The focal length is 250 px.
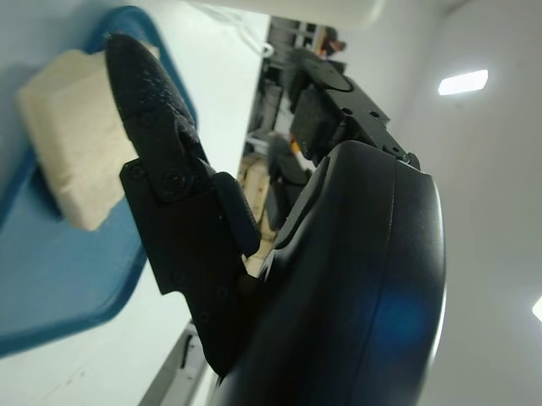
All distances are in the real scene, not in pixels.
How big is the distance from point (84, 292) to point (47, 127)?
0.585 ft

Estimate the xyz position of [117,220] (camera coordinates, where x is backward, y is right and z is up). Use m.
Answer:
(-0.254, -0.144, -0.022)

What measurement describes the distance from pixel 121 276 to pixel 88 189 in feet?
0.557

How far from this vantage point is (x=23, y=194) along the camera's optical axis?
15.4cm

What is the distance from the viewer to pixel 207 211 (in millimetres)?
68

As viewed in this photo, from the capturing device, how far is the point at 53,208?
0.586ft

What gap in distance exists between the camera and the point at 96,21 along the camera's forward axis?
0.164 meters

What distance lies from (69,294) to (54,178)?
13.3 cm

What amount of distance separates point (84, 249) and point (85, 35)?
0.550ft

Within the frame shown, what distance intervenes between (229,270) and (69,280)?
0.223 metres

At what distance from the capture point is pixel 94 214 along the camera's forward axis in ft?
0.590

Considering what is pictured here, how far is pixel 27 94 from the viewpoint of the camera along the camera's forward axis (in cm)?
11.9

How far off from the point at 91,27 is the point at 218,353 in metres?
0.206

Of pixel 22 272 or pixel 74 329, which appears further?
pixel 74 329

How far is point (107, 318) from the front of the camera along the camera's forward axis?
0.279 m

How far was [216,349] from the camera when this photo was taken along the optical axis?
0.064 meters

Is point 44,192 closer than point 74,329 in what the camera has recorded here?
Yes

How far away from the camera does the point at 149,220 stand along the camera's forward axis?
0.221 feet

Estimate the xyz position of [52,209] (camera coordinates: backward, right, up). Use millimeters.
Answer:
(-177, -147, -8)

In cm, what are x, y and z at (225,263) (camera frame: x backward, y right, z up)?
(-6.7, -1.0, -1.7)
